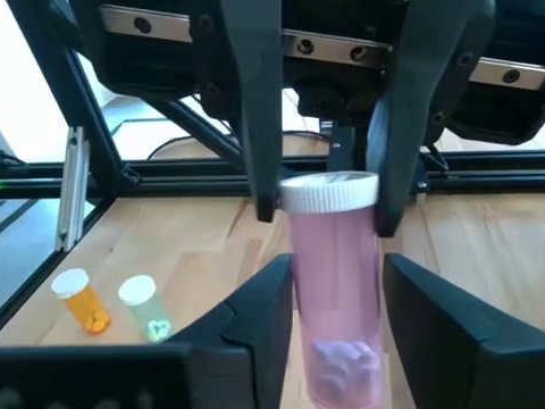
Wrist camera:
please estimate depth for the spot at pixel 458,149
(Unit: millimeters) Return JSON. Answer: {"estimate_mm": 497}
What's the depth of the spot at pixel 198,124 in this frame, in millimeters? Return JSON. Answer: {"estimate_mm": 456}
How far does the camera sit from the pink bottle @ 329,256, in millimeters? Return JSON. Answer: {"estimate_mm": 98}
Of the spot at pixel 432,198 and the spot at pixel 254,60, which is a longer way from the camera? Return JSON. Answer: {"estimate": "spot at pixel 432,198"}
